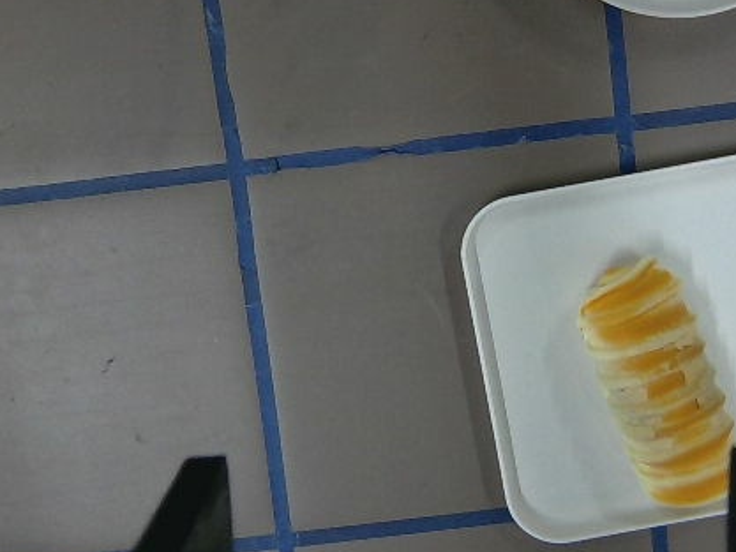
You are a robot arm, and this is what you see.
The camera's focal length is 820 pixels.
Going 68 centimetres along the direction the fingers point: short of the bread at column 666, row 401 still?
No.

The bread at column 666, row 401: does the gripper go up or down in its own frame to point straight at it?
Down.

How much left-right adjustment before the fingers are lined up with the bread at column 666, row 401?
Right by 132 millimetres.

